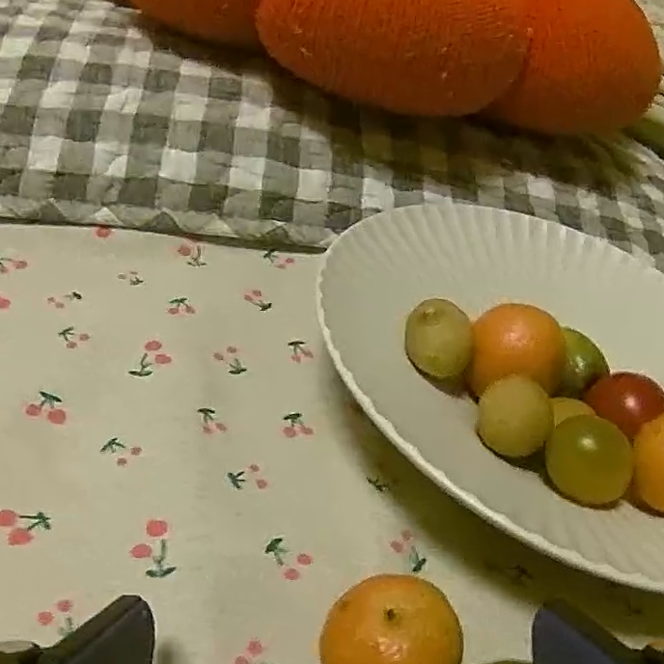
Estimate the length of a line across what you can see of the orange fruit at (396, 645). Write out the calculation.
Physical size ≈ 3.5 cm
Edges: (319, 645), (461, 645)
Size in the image = 461 - 319 = 142 px
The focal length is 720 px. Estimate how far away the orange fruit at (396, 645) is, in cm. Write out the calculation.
Distance = focal length · physical size / size in the image = 720 · 3.5 / 142 = 17.7 cm
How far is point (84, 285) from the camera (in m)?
0.267
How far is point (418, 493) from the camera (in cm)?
23.2
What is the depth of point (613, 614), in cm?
21.5
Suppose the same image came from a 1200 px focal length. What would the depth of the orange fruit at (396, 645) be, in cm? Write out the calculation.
Distance = focal length · physical size / size in the image = 1200 · 3.5 / 142 = 29.6 cm
